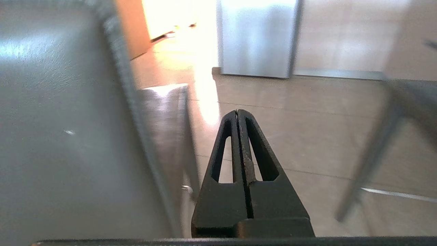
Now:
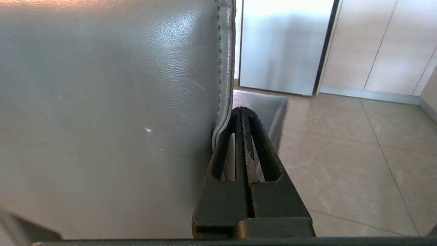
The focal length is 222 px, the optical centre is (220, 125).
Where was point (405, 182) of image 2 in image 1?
[363, 142]
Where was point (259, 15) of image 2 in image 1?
[236, 8]
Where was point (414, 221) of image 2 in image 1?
[366, 170]
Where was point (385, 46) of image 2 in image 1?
[348, 28]
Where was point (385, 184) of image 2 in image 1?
[346, 145]
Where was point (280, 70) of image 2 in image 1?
[257, 56]
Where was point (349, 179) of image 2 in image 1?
[316, 143]
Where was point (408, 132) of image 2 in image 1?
[370, 103]
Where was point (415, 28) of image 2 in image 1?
[370, 11]
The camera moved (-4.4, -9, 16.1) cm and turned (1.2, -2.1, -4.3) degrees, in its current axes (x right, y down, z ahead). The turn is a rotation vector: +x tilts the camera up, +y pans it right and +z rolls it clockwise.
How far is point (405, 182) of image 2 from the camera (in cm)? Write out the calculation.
Match in image 1: (363, 142)
Lens distortion: small
Without the rotation = (363, 142) rotated by (-1.2, 2.1, 4.3) degrees = (373, 158)
Disparity in x = 373 − 405 = -32 px
Pixels from centre = 373 − 220 = 153 px
Depth = (focal length × move right − pixels from centre × move ahead) ÷ disparity = (222 × (-4.4) − 153 × 16.1) ÷ (-32) = (-976.8 − 2463.3) ÷ (-32) = -3440.1 ÷ (-32) = 107.5 cm
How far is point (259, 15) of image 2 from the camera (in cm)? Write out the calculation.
Match in image 1: (236, 8)
Lens distortion: small
Without the rotation = (236, 8) rotated by (-1.2, 2.1, 4.3) degrees = (252, 15)
Disparity in x = 252 − 259 = -7 px, too small to triangulate
Depth ≈ 164.5 cm
